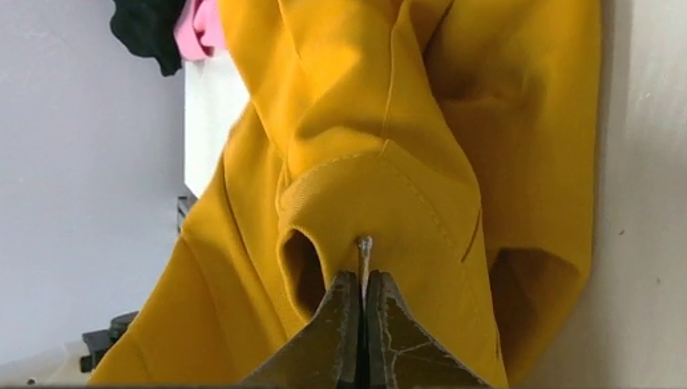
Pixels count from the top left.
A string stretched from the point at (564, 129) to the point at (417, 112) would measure 59 mm.
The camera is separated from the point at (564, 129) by 203 mm.
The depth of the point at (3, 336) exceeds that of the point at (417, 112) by 577 mm.
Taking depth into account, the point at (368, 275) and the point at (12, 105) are 684 mm apart.
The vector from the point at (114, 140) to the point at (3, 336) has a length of 296 mm.
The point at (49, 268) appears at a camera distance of 761 mm.
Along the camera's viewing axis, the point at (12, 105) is 687 mm out.
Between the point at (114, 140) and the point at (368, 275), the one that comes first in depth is the point at (368, 275).
